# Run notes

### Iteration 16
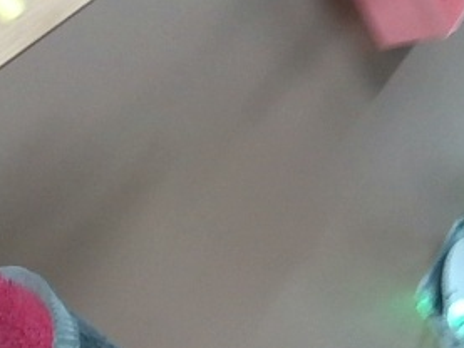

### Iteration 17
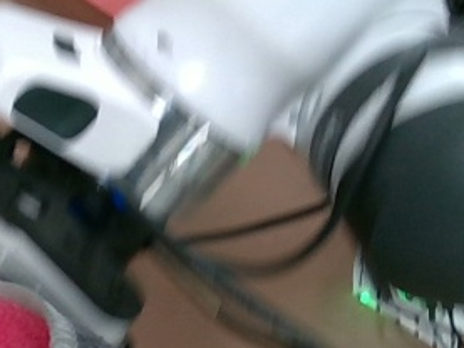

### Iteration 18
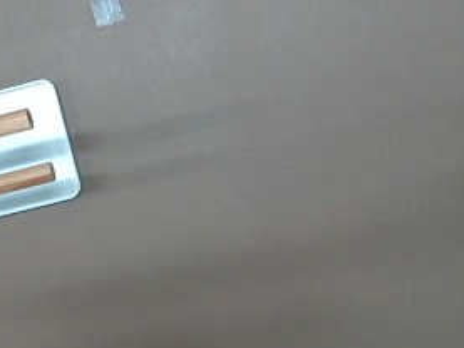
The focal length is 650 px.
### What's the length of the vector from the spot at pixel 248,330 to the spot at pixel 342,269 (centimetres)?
The 3D distance between the spot at pixel 248,330 and the spot at pixel 342,269 comes to 9.9 centimetres.

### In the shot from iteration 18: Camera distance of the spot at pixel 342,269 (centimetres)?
The distance from the camera to the spot at pixel 342,269 is 58.6 centimetres.

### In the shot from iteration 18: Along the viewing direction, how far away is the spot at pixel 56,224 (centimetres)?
Along the camera's viewing axis, the spot at pixel 56,224 is 55.9 centimetres out.

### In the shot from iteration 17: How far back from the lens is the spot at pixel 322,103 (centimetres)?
The camera is separated from the spot at pixel 322,103 by 30.0 centimetres.

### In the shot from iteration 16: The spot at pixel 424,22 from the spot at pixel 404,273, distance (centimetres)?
In the real scene, the spot at pixel 424,22 and the spot at pixel 404,273 are separated by 37.3 centimetres, point to point.

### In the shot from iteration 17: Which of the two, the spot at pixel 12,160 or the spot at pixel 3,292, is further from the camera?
Of the spot at pixel 12,160 and the spot at pixel 3,292, the more remote from the camera is the spot at pixel 12,160.

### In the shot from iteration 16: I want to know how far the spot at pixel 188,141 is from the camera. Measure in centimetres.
The spot at pixel 188,141 lies at roughly 73.5 centimetres from the camera.

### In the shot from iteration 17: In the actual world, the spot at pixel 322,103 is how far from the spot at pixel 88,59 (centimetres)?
As the crow flies, the spot at pixel 322,103 to the spot at pixel 88,59 is 10.7 centimetres.

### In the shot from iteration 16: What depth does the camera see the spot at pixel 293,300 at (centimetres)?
Along the camera's viewing axis, the spot at pixel 293,300 is 82.8 centimetres out.

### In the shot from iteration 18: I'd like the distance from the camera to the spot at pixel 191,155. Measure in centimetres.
Along the camera's viewing axis, the spot at pixel 191,155 is 56.6 centimetres out.

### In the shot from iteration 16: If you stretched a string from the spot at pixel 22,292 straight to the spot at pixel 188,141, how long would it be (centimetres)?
The straight-line distance between the spot at pixel 22,292 and the spot at pixel 188,141 is 56.2 centimetres.

